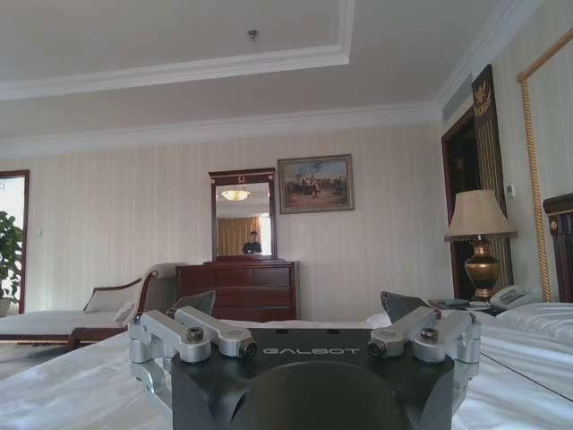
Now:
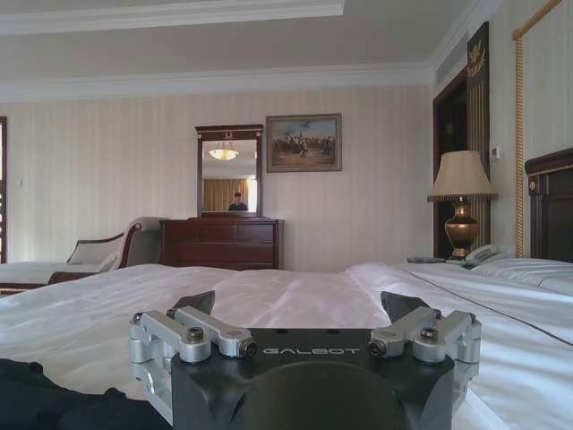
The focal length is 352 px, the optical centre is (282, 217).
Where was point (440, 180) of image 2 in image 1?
[456, 220]
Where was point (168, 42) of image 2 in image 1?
[183, 95]
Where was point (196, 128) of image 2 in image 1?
[209, 173]
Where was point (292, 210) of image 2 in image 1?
[307, 252]
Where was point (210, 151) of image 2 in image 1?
[223, 193]
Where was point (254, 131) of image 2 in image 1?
[266, 174]
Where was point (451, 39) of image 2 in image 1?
[455, 80]
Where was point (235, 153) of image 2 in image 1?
[246, 194]
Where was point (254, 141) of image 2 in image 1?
[266, 184]
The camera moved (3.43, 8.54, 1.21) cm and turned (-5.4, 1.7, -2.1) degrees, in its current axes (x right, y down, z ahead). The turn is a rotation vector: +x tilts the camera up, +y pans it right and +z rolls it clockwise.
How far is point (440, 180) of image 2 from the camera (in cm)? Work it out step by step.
In image 1: (456, 220)
Lens distortion: small
Without the rotation = (456, 220) rotated by (5.4, -1.7, 2.1) degrees = (444, 193)
Parallax in y = 193 - 180 = 13 px
Pixels from centre = 193 - 217 = -24 px
Depth = (focal length * move down - pixels from centre * move ahead) / parallax = (352 * 8.54 - (-24) * 1.21) / 13 = (3006.08 - (-29.04)) / 13 = 3035.12 / 13 = 233.5 cm
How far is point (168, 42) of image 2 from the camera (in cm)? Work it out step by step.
In image 1: (183, 95)
Lens distortion: small
Without the rotation = (183, 95) rotated by (5.4, -1.7, 2.1) degrees = (173, 51)
Parallax in y = 51 - 42 = 9 px, too small to triangulate
Depth ≈ 316.3 cm
